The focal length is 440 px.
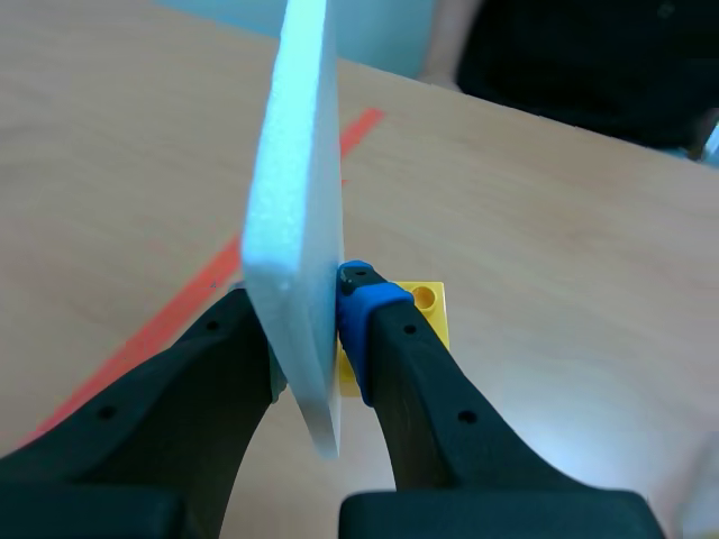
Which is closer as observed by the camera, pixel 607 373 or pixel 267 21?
pixel 607 373

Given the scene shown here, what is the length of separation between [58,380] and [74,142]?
246mm

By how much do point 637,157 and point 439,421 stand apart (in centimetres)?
50.4

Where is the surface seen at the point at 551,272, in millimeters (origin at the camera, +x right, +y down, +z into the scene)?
(143, 4, 341)

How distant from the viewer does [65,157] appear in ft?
1.233

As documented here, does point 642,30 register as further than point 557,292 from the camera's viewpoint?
Yes

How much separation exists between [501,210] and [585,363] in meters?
0.150

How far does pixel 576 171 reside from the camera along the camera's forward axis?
434 millimetres

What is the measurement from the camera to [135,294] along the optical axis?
29.0cm

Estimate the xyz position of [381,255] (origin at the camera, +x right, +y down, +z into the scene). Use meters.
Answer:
(0.011, -0.009, 0.335)

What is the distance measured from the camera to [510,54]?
0.634 metres

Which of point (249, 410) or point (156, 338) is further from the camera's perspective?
point (156, 338)

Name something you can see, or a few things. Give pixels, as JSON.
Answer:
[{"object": "yellow studded brick", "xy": [431, 310]}]

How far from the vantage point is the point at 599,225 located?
0.384 metres

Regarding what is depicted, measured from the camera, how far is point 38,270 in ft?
0.966

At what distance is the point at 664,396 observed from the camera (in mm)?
277

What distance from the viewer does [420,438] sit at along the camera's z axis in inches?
2.69

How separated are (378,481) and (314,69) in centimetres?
21.1
